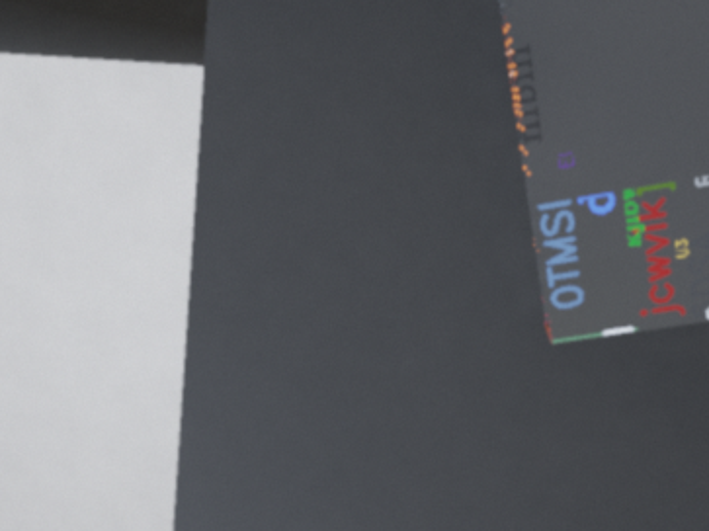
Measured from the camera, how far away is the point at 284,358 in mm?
195

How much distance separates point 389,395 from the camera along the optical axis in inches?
7.61

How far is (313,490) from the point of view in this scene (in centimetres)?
20.7

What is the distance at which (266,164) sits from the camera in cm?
18.0

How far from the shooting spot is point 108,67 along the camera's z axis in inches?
42.68

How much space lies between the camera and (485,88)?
0.165m
